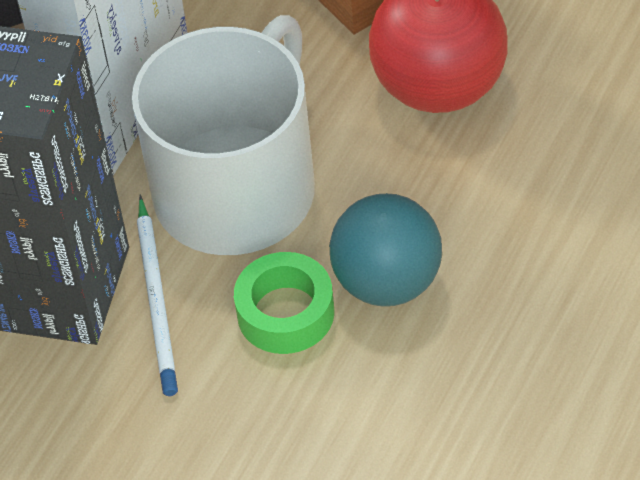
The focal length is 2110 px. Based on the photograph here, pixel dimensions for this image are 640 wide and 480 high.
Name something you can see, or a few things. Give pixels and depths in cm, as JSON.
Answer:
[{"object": "mug", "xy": [223, 114], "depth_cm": 113.7}]

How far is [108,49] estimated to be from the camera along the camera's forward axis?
1.081 metres

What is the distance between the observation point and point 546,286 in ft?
3.524

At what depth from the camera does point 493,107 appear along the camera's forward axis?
3.764 ft

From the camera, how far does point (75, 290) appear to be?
103.2 centimetres

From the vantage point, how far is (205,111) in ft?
3.712

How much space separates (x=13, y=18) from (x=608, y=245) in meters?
0.366

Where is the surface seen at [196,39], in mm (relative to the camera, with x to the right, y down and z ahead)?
(-64, -103, 1086)

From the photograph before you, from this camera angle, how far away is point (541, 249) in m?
1.088

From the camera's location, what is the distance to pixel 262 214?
107.8 cm

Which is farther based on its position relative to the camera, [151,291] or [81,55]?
[151,291]

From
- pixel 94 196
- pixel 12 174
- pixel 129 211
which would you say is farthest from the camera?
pixel 129 211

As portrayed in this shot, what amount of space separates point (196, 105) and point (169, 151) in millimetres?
89

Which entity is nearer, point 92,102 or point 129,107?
point 92,102

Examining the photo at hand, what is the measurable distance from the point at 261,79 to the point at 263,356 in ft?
0.495

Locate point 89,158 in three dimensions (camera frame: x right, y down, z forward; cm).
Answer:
(-11.1, -3.9, 101.2)

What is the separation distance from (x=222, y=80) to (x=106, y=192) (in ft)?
0.345

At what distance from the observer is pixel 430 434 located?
1026 millimetres
